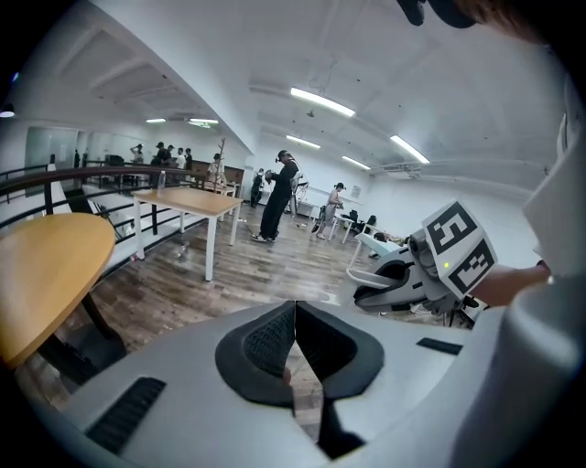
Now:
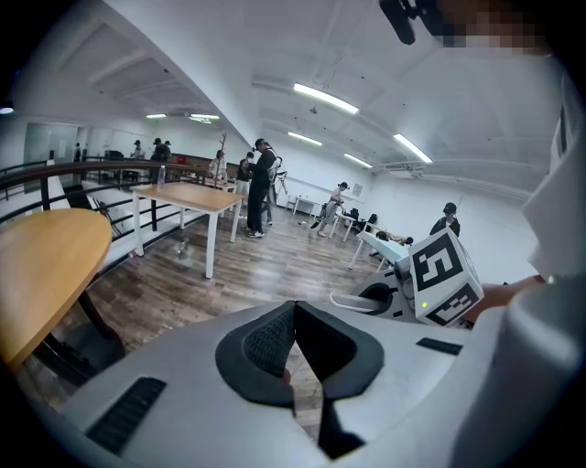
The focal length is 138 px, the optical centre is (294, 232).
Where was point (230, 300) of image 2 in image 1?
[229, 302]
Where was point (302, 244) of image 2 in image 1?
[301, 246]
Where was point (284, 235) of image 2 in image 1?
[283, 237]
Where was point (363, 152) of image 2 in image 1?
[360, 154]
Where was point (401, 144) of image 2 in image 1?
[398, 146]
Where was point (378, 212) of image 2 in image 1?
[377, 213]
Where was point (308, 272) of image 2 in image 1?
[307, 274]
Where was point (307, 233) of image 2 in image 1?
[306, 236]
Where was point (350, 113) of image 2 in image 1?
[346, 116]
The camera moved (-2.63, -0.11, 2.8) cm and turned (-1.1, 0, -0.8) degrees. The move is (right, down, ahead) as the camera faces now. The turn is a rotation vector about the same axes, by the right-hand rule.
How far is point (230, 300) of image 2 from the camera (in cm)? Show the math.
Same point in image 1: (229, 302)
Lens distortion: too large to triangulate
Estimated depth ≈ 112.7 cm
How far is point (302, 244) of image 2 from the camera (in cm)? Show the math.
Same point in image 1: (301, 246)
Lens distortion: small
With the camera's turn undone = (301, 246) rotated by (1.1, 0, 0.8) degrees = (301, 243)
Disparity in x = 301 − 302 = -1 px, too small to triangulate
Estimated depth ≈ 297.8 cm
